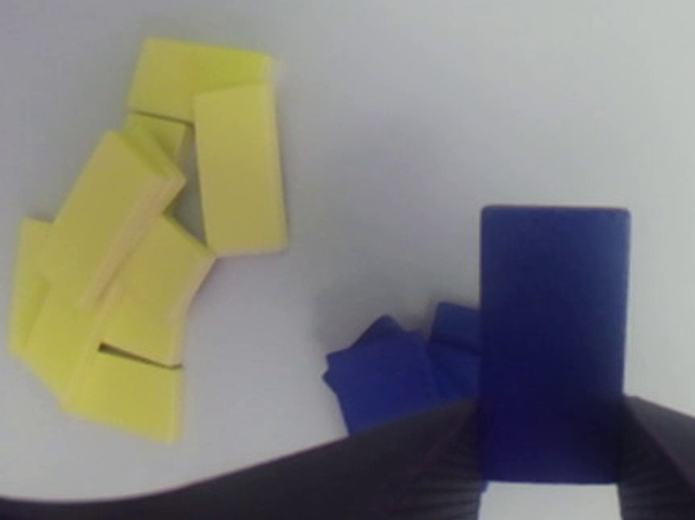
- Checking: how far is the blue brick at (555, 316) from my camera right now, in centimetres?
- 12.0 cm.
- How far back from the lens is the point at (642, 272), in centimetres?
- 16.2 cm.
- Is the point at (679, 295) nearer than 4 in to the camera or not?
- Nope.
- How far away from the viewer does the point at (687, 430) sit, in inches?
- 3.7 in.
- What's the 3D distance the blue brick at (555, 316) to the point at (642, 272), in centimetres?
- 5.4 cm.
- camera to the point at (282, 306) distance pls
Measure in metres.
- 0.191 m.
